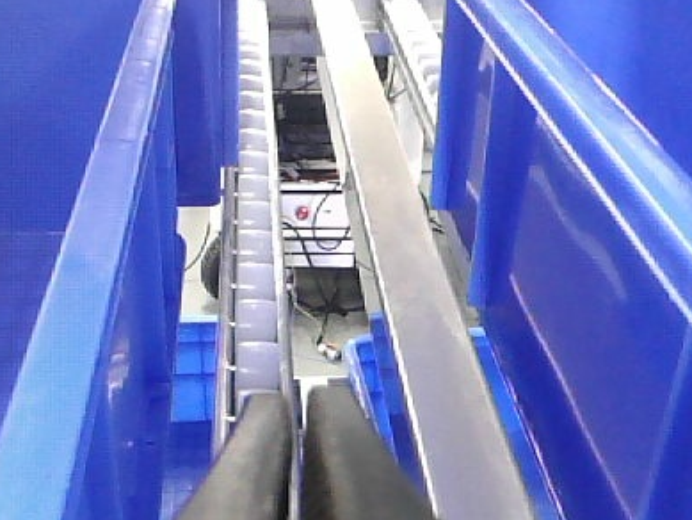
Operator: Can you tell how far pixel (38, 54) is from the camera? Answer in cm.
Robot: 44.3
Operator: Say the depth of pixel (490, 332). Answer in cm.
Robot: 45.6
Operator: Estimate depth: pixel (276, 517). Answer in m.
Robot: 0.086
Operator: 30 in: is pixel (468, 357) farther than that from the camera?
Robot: No.
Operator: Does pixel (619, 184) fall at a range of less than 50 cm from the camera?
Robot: Yes.
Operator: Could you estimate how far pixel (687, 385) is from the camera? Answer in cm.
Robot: 22.3
